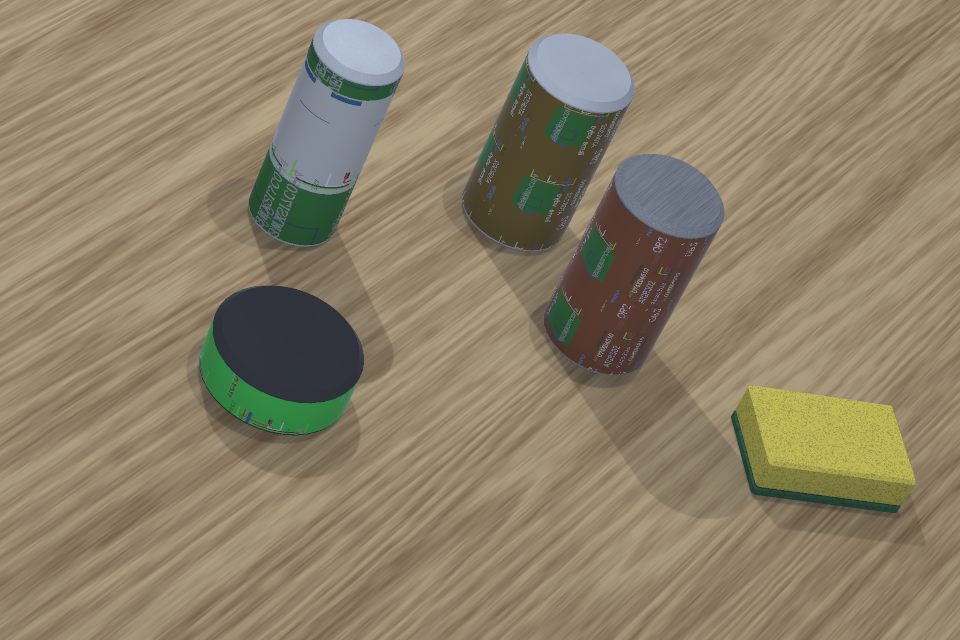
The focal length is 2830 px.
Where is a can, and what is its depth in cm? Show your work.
Position in the image: (633, 264)
Endpoints: (580, 367), (686, 163)
Apparent size = √((686 − 580)² + (367 − 163)²) = 230 px
Real size ≈ 13.3 cm
Depth = focal length × real size / apparent size = 2830 × 13.3 / 230 = 163.6 cm
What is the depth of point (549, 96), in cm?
160.7
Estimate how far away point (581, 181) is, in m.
1.653
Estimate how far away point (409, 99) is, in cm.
175.1
